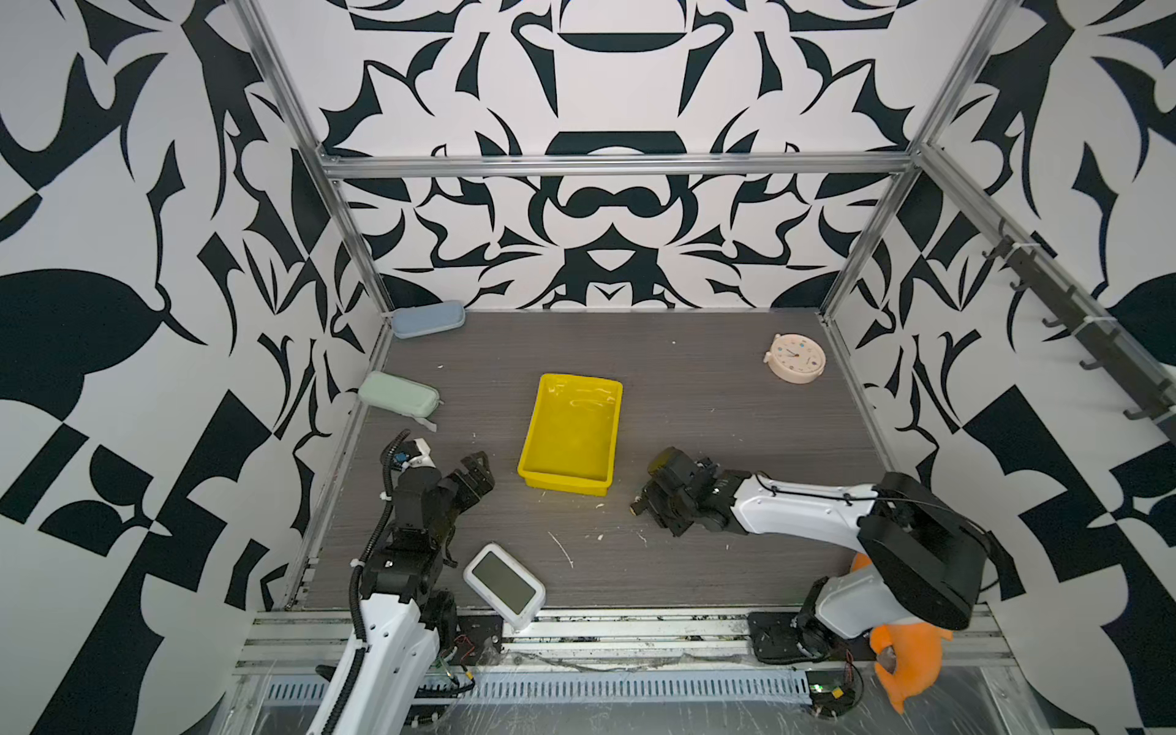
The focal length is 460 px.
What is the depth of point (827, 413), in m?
1.074
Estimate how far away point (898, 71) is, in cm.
84.8
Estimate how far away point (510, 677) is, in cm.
72.1
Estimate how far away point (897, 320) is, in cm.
101.2
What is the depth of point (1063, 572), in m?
0.668
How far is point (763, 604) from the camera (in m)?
0.791
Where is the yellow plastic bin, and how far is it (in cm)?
(571, 442), 97.3 cm
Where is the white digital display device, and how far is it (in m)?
(519, 598), 0.757 m
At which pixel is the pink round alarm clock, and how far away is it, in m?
(794, 359), 1.100 m
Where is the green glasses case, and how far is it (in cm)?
(384, 390), 104.1 cm
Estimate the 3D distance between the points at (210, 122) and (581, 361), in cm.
80.3
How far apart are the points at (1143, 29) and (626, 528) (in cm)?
99.5
